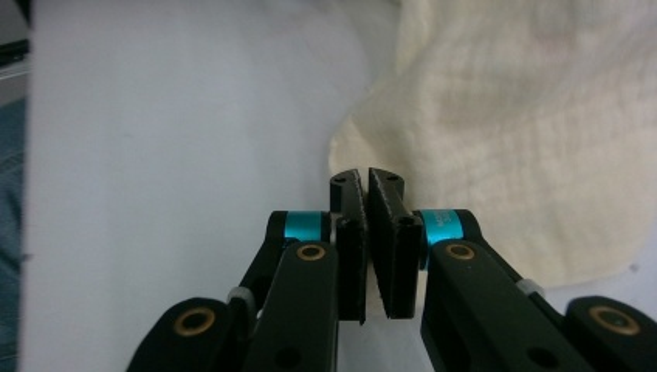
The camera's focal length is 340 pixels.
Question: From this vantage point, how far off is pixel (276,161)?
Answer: Around 13.2 centimetres.

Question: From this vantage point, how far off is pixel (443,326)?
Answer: Around 6.7 centimetres.

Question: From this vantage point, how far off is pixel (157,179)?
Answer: Around 13.3 centimetres.

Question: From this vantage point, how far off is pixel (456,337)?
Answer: Around 6.3 centimetres.

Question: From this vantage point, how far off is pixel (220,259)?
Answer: Around 11.6 centimetres.

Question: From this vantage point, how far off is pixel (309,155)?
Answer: Around 13.2 centimetres.

